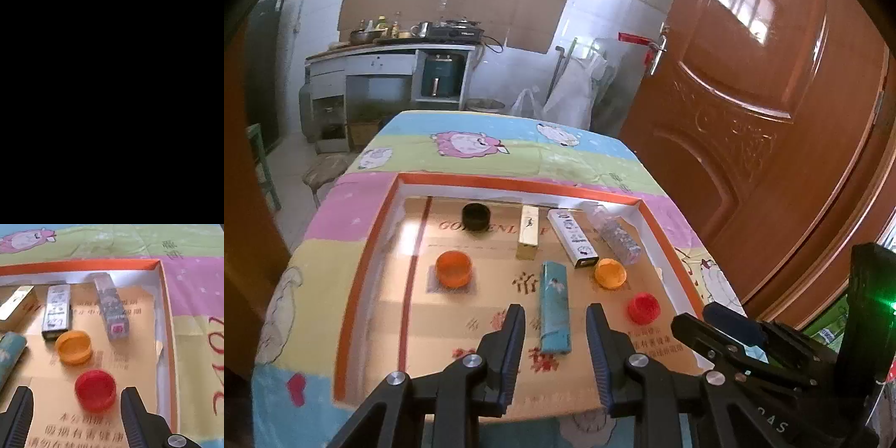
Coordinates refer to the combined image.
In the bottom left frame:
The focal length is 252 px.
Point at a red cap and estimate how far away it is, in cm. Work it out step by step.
Position in the image: (95, 389)
Endpoints: (91, 369), (101, 414)
Size in pixels = √((101 − 91)² + (414 − 369)²) = 46 px
Real size ≈ 3.4 cm
Depth = focal length × real size / size in pixels = 252 × 3.4 / 46 = 18.6 cm
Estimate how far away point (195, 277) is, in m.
0.281
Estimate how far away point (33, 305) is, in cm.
27.8
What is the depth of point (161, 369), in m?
0.191
